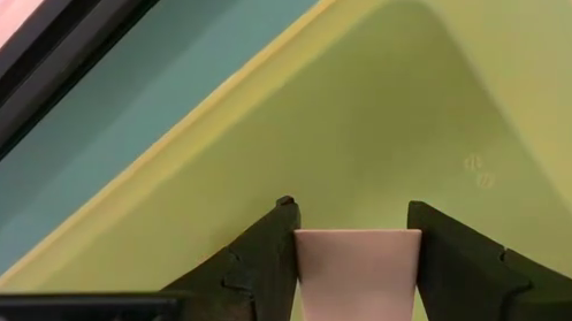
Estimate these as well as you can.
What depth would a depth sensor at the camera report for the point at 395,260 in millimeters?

92 mm, roughly.

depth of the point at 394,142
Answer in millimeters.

It's roughly 147 mm from the lens.

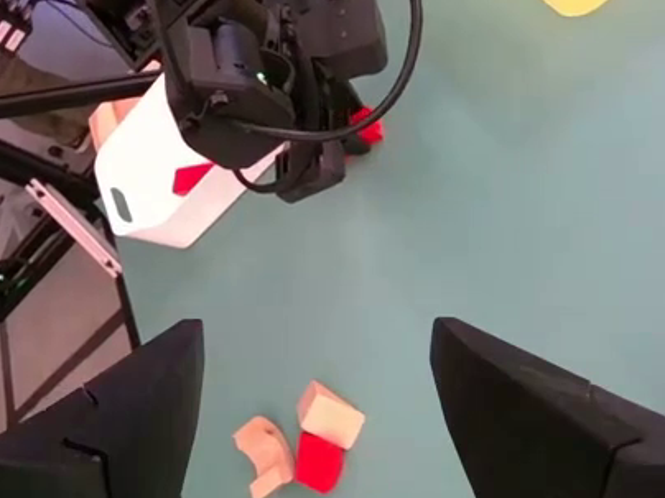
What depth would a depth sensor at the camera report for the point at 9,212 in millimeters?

2438 mm, roughly.

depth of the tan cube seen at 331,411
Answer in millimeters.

It's roughly 407 mm from the lens.

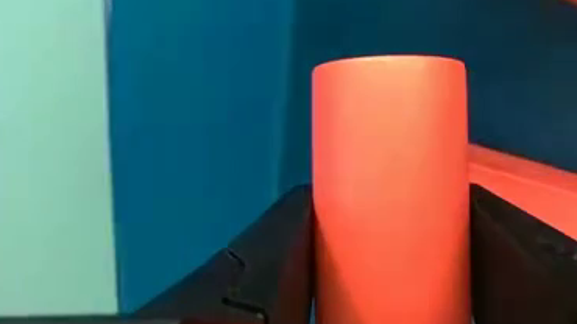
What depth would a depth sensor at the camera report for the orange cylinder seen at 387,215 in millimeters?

83 mm, roughly.

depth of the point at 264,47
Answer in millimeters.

It's roughly 138 mm from the lens.

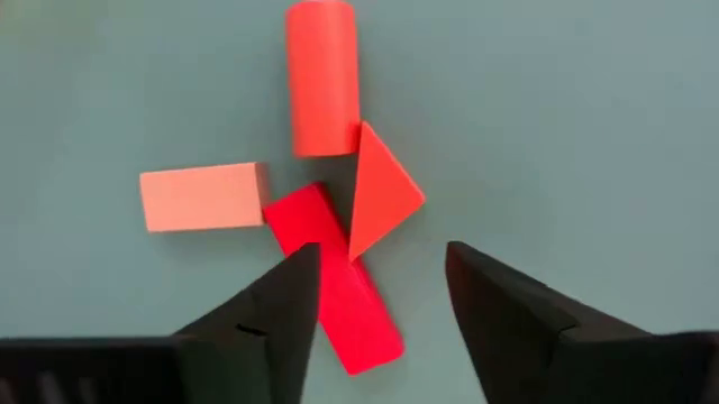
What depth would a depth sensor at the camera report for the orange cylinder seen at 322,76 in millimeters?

152 mm, roughly.

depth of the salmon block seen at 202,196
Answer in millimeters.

It's roughly 179 mm from the lens.

